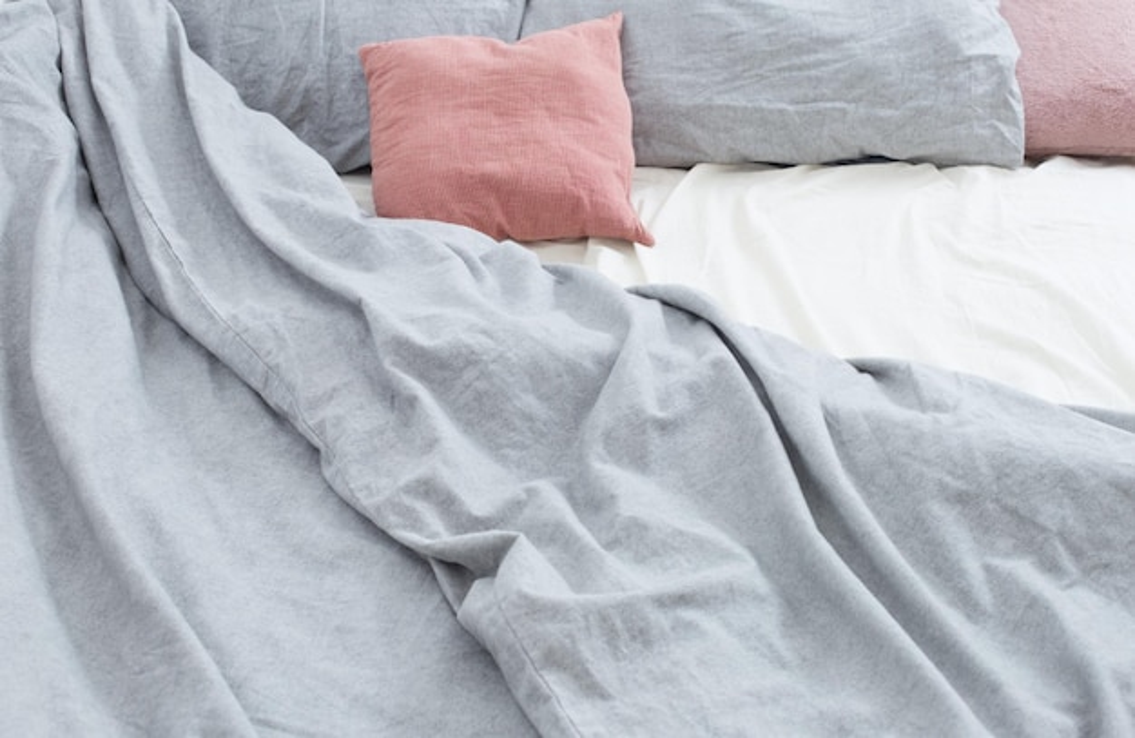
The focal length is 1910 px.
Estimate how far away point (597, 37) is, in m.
2.826
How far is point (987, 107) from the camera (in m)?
2.829
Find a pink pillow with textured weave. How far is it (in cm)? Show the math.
Position in the image: (504, 133)
Opposite edges: (370, 115), (631, 151)
Size in pixels = √((631 − 370)² + (151 − 115)²) = 263 px
True size ≈ 37.0 cm
Distance = focal length × true size ÷ size in pixels = 1910 × 37.0 ÷ 263 = 268.7 cm
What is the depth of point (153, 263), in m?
2.376
